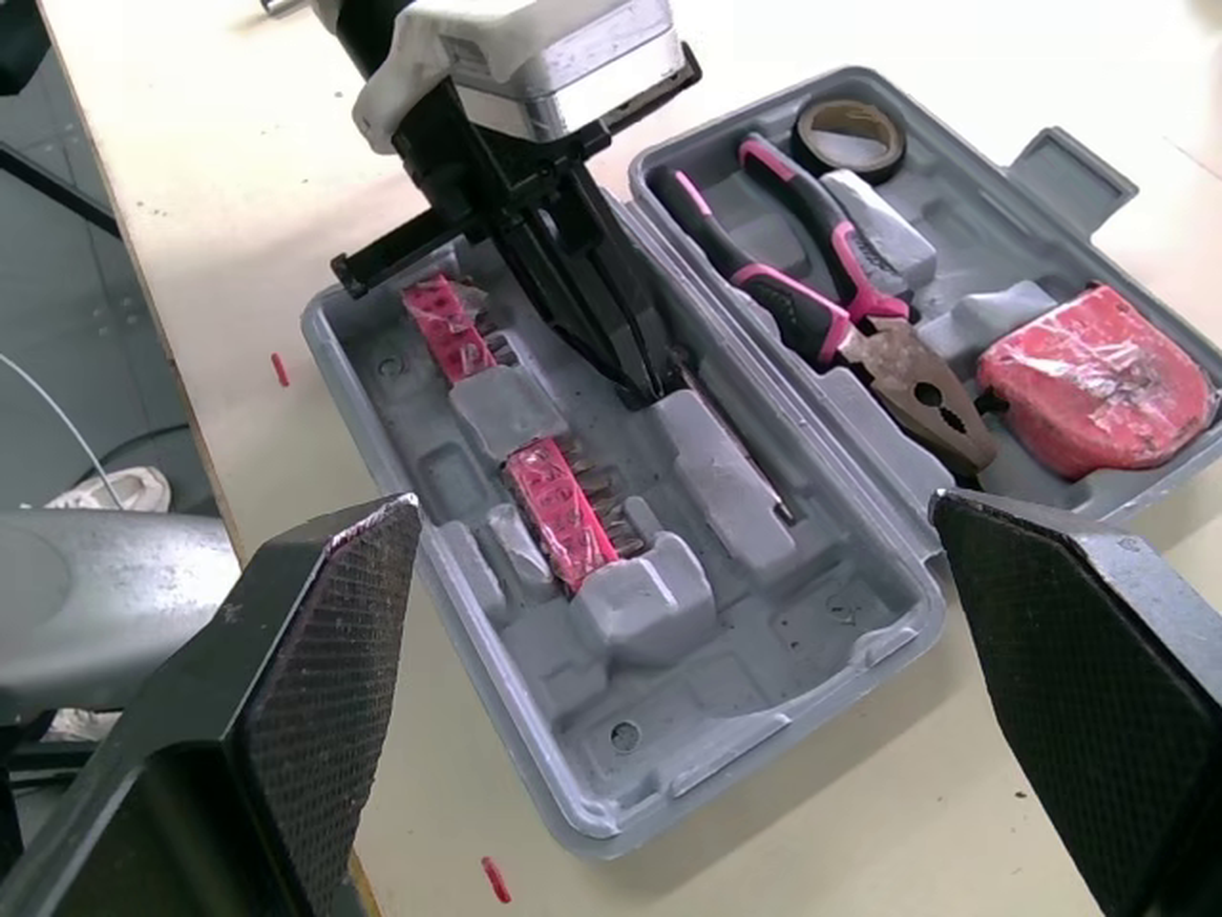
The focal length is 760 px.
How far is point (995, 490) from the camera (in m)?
0.221
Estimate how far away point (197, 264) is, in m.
0.298
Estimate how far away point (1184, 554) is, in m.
0.218
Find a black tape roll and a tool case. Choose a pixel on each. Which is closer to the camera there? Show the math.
Black tape roll: at (850, 134), depth ~ 29.6 cm
Tool case: at (638, 692), depth ~ 20.3 cm
Compare the depths: 20.3 < 29.6
Closer to the camera: tool case
